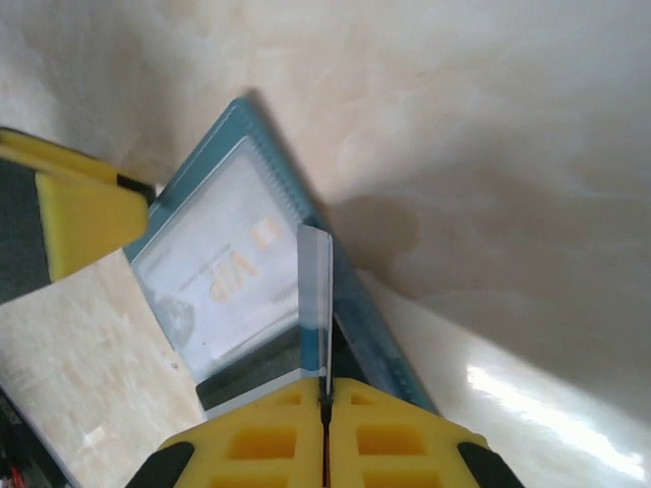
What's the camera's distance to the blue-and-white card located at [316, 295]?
13 centimeters
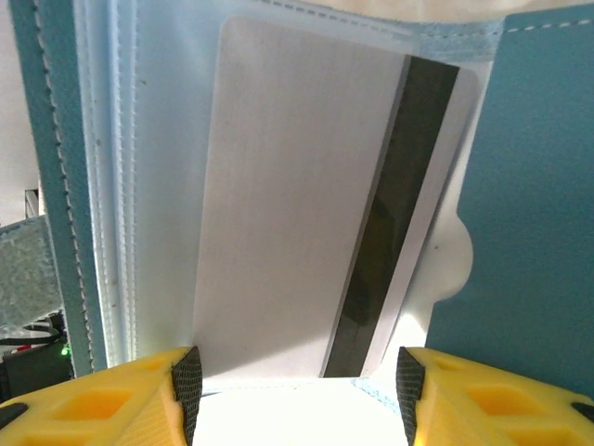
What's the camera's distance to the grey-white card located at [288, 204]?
8 centimeters
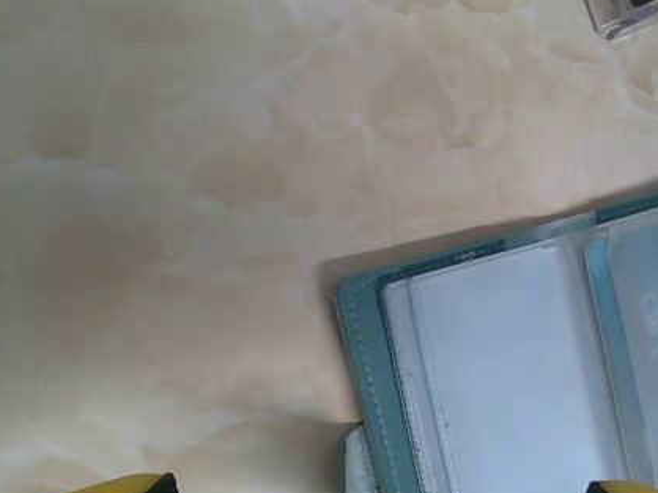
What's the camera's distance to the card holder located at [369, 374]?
16 centimeters
